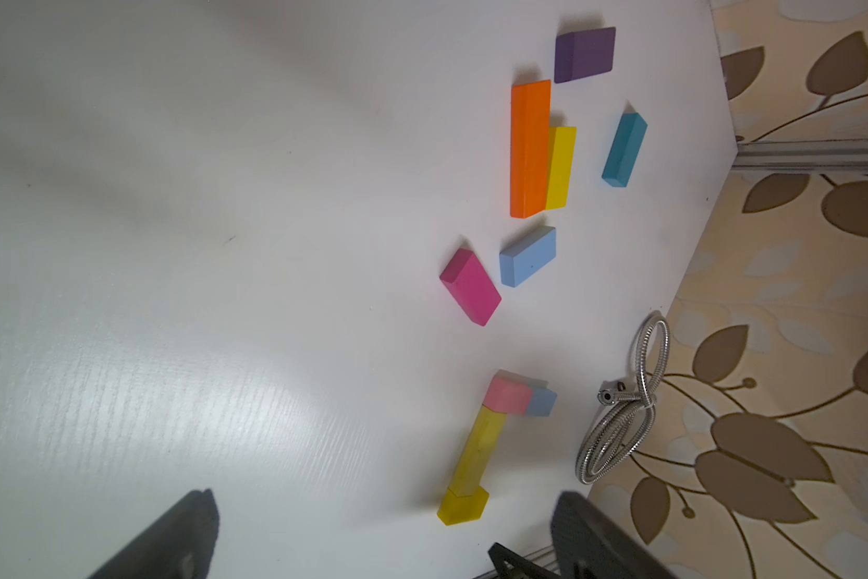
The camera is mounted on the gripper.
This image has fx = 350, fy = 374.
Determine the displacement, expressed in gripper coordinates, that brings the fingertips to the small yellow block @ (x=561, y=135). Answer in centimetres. Shift 14.0 centimetres to the right, 8.0 centimetres up and 24.5 centimetres forward.
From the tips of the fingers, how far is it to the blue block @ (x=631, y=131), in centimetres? It's 40.4 centimetres.
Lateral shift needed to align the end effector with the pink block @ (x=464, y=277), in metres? Maybe 0.059 metres to the right.
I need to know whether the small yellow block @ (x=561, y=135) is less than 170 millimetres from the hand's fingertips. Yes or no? no
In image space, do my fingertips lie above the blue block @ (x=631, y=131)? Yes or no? No.
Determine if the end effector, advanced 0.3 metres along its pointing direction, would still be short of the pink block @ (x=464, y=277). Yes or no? no
